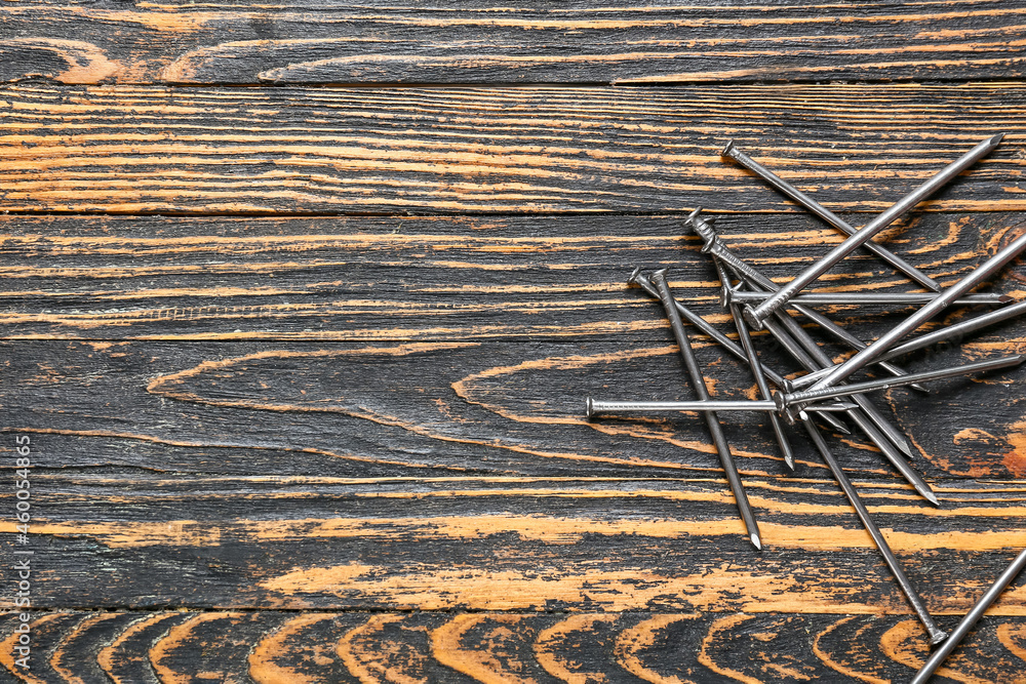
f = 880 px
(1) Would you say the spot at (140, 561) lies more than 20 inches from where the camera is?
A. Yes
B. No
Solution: B. No
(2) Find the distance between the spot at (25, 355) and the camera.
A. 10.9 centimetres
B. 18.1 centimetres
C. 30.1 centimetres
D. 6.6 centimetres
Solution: C. 30.1 centimetres
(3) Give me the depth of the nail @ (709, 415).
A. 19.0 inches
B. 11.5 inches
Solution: B. 11.5 inches
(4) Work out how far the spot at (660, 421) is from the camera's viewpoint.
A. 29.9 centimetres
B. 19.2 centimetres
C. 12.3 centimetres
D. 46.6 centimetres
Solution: A. 29.9 centimetres
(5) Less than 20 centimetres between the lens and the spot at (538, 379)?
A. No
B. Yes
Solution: A. No
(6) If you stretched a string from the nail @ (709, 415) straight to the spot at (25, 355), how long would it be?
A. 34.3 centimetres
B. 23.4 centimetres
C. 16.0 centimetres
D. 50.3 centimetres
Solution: B. 23.4 centimetres
